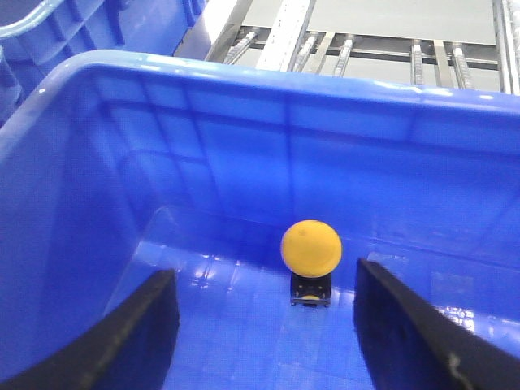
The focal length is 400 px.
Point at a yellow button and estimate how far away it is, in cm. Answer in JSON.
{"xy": [311, 244], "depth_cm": 25.4}
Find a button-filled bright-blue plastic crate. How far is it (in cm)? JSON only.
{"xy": [145, 162], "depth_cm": 32.2}
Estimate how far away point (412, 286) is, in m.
0.310
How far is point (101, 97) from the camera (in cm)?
26.4
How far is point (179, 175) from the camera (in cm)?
32.6
